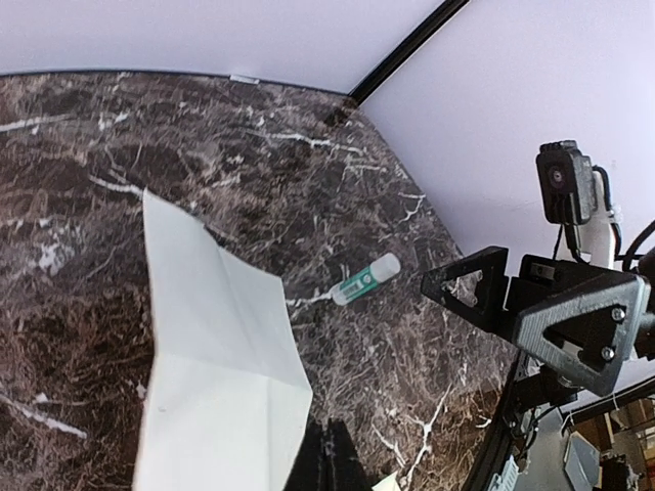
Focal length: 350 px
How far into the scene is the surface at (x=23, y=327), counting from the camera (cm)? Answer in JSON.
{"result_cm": 18.9}
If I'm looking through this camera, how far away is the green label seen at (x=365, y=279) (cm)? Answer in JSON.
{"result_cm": 37.5}
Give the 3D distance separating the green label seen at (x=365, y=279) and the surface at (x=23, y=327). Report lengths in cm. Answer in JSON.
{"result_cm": 32.7}
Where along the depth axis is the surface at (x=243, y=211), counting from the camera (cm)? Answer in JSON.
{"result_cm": 39.1}
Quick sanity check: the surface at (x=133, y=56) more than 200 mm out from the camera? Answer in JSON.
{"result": true}
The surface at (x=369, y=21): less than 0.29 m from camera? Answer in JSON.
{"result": false}
